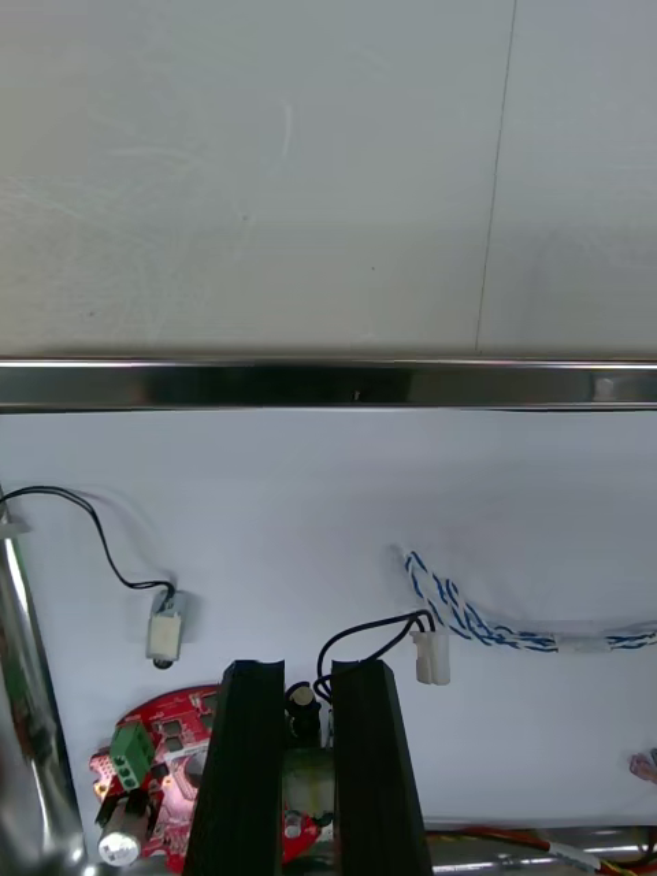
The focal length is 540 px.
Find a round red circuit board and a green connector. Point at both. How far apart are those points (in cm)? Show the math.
Round red circuit board: pixel (181, 731), depth ~ 20.0 cm
Green connector: pixel (130, 753), depth ~ 18.9 cm
Difference in the image plane ~ 1.5 cm
Depth difference = 20.0 - 18.9 = 1.1 cm
Distance = sqrt(difference in the image plane**2 + depth difference**2) = sqrt(1.5**2 + 1.1**2) = 1.9 cm
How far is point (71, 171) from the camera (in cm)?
13.5
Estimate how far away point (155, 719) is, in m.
0.199
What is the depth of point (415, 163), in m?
0.139
